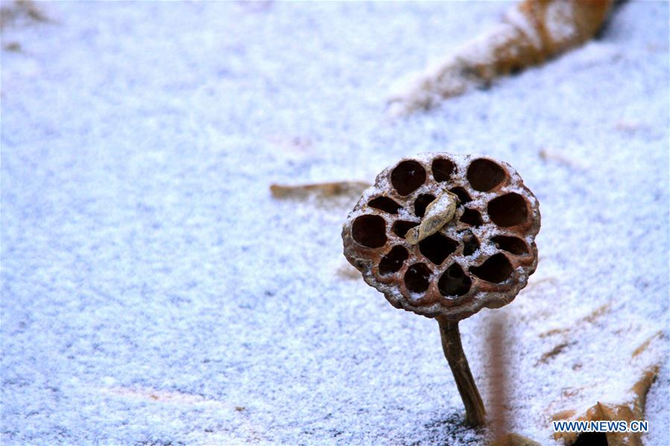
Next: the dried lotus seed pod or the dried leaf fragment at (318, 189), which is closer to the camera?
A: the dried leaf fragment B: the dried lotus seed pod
B: the dried lotus seed pod
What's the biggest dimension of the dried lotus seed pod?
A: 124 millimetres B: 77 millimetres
A: 124 millimetres
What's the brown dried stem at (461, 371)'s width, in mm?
8 millimetres
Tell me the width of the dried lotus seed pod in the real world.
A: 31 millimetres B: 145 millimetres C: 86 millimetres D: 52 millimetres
C: 86 millimetres
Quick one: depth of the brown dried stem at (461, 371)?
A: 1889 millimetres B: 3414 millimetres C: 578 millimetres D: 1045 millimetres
C: 578 millimetres
